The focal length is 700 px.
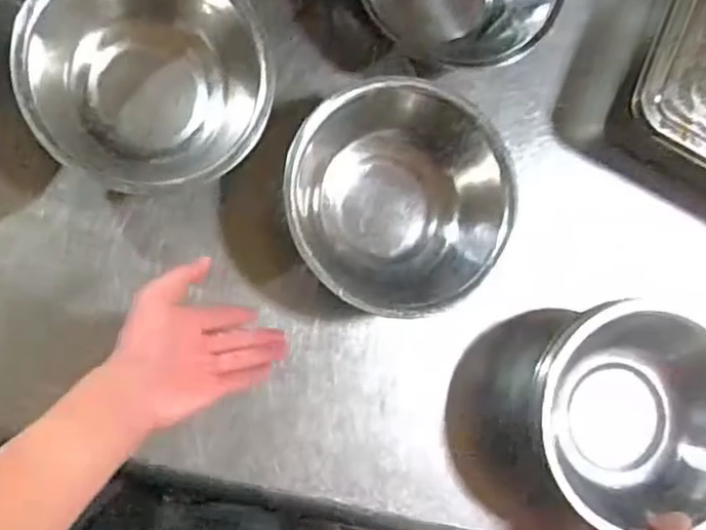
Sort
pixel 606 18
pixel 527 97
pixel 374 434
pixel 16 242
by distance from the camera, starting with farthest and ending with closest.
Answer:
pixel 606 18 → pixel 527 97 → pixel 374 434 → pixel 16 242

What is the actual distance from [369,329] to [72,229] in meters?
0.265

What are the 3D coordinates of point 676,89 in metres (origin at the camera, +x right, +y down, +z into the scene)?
(0.276, -0.149, 0.652)

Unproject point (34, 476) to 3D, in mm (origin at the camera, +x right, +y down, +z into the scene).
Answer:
(-190, 126, 395)

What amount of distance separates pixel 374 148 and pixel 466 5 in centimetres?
19.8

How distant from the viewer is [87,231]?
1.859ft

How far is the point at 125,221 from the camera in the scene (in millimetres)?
577

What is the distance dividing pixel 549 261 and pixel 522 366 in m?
0.143

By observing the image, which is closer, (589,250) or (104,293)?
(104,293)

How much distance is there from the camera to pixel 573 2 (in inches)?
26.80

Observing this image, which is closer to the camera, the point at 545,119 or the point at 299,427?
the point at 299,427

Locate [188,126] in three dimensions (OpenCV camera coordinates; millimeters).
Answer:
(-138, -114, 583)

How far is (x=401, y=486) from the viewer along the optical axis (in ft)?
2.031

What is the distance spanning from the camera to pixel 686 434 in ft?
2.084

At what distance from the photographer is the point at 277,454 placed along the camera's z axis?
588 millimetres

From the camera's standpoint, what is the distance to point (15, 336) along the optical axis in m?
0.552

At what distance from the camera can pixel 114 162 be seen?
22.56 inches

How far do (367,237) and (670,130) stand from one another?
272mm

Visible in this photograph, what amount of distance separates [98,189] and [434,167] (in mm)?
286

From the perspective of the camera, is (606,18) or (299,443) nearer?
(299,443)

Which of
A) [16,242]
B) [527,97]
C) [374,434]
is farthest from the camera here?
[527,97]

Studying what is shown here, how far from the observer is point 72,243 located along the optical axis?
1.847 ft

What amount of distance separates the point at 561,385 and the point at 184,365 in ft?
1.021
